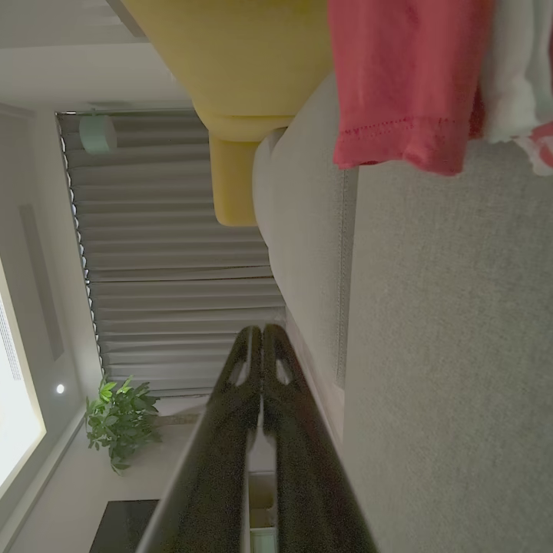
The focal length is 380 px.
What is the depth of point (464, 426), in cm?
18.2
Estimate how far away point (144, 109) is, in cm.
335.0
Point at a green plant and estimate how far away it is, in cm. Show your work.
Location: (120, 417)
Edge pixels: (89, 447), (150, 396)
Span in the image = sqrt((150 - 89)^2 + (447 - 396)^2) = 80 px
Real span ≈ 71.2 cm
Depth = focal length * real span / span in the image = 380 * 71.2 / 80 = 338.2 cm
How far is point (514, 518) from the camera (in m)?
0.151
